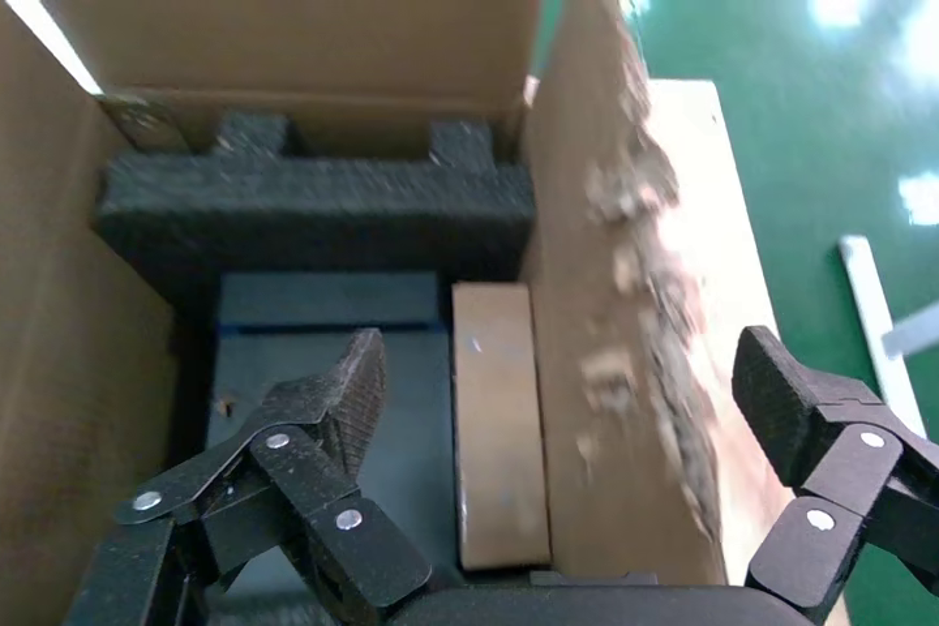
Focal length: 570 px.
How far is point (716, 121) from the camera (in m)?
1.204
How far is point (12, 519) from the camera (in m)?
0.274
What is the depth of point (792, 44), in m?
1.396
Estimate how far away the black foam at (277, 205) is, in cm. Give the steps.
Physical size ≈ 26.3 cm
Endpoints: (96, 224), (530, 180)
Size in the image = √((530 - 96)² + (224 - 180)²) = 436 px
Depth = focal length · physical size / size in the image = 570 · 26.3 / 436 = 34.4 cm
